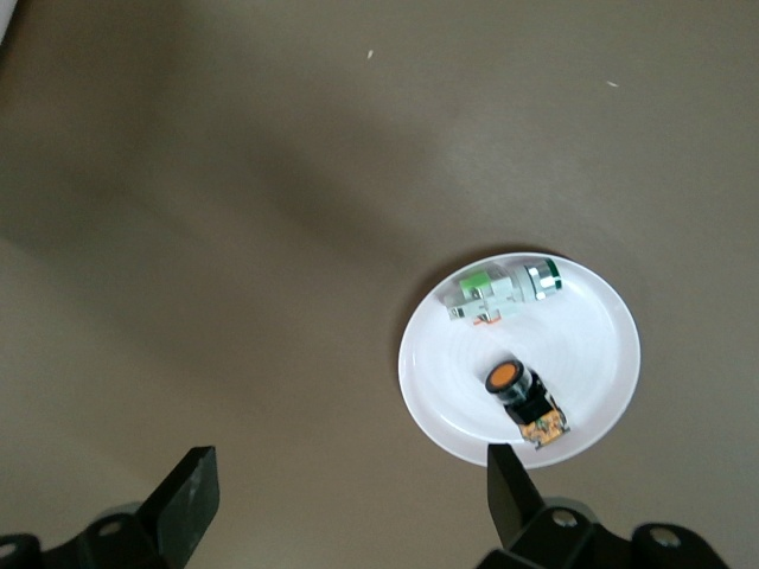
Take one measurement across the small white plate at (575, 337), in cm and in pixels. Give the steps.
True size ≈ 18.4 cm
Opposite edges: (400, 353), (639, 366)
Size in the image = sqrt((639 - 400)^2 + (366 - 353)^2) = 239 px
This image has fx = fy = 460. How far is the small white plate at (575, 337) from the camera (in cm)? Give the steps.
Depth = focal length * true size / size in the image = 460 * 18.4 / 239 = 35.4 cm
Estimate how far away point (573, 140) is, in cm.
32.2
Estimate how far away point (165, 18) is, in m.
0.317
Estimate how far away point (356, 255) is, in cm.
35.6
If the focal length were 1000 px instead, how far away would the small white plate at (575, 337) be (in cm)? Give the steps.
Depth = focal length * true size / size in the image = 1000 * 18.4 / 239 = 77.0 cm
